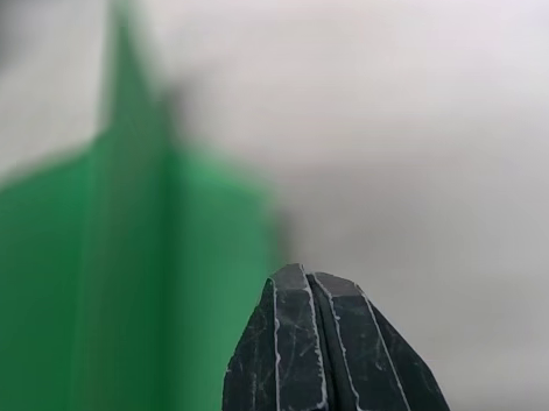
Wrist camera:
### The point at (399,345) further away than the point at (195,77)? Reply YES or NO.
NO.

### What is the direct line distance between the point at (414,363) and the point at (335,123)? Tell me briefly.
Looks like 4.1 inches.

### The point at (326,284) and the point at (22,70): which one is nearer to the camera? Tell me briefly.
Going with the point at (326,284).

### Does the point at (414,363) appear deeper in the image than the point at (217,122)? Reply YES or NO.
NO.

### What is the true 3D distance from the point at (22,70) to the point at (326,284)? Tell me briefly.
About 5.7 inches.

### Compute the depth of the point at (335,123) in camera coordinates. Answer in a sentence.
That's 6.2 inches.

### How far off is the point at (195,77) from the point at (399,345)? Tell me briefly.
About 4.9 inches, straight-line.

